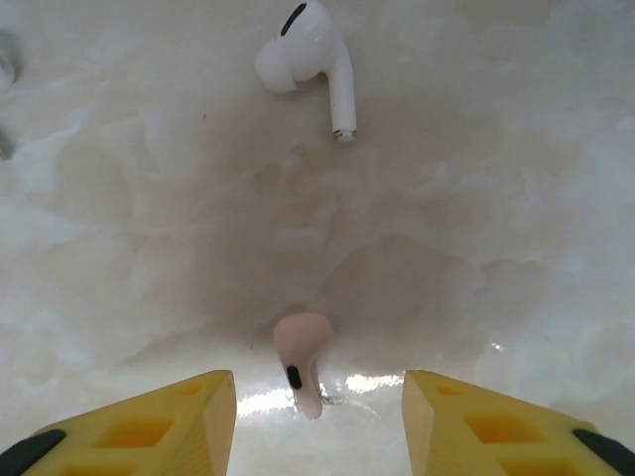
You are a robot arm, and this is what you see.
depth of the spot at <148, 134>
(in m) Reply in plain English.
The camera's distance to the spot at <148, 134> comes out to 0.11 m.

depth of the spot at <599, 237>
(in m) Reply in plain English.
The camera's distance to the spot at <599, 237> comes out to 0.11 m.

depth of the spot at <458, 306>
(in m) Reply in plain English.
The camera's distance to the spot at <458, 306> comes out to 0.11 m.

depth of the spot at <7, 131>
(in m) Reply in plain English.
The camera's distance to the spot at <7, 131> comes out to 0.11 m.

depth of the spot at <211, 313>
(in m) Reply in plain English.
The camera's distance to the spot at <211, 313> comes out to 0.11 m.

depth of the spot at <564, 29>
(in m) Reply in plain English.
The camera's distance to the spot at <564, 29> comes out to 0.10 m.

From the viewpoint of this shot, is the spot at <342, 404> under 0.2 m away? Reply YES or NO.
YES

